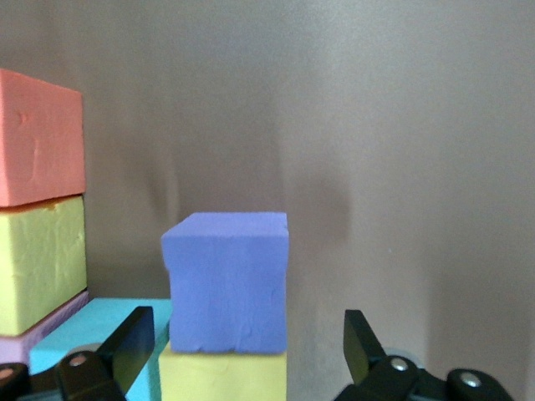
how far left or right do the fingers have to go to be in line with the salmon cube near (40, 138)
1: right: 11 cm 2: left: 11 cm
2

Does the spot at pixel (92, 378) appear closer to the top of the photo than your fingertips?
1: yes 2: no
2

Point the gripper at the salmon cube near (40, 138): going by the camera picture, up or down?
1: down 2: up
2

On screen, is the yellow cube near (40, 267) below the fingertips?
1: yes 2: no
2

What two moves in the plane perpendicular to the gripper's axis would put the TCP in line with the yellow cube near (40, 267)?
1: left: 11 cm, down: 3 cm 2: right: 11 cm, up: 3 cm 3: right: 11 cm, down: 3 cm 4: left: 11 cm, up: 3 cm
4

